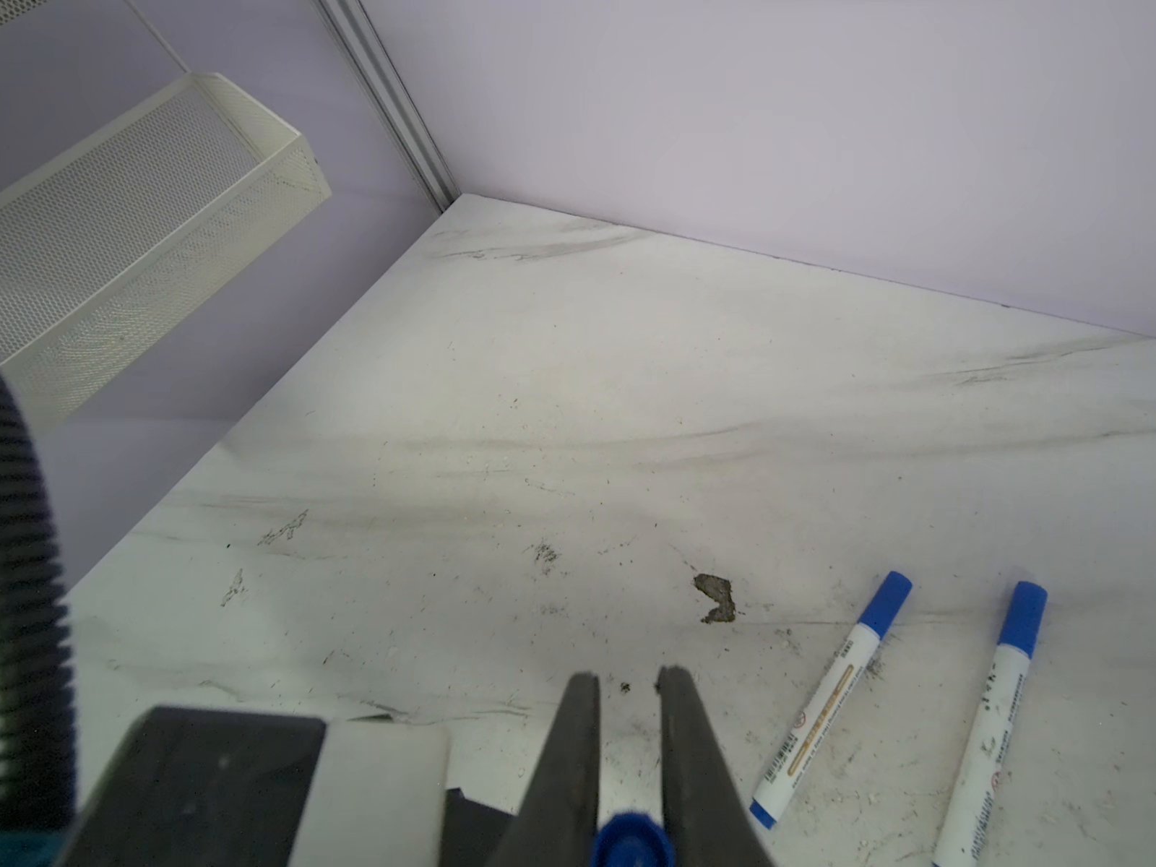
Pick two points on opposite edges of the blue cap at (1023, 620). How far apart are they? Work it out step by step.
Physical size ~ 3.3 cm
Endpoints: (1015, 648), (1034, 584)
Size in the image = sqrt((1034 - 1015)**2 + (648 - 584)**2) = 67 px
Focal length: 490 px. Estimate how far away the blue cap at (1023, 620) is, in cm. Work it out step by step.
Distance = focal length * physical size / size in the image = 490 * 3.3 / 67 = 24.1 cm
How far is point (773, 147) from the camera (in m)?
0.367
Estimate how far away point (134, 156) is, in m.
0.410
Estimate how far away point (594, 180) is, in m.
0.502
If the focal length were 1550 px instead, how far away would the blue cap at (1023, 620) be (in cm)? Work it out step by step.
Distance = focal length * physical size / size in the image = 1550 * 3.3 / 67 = 76.3 cm
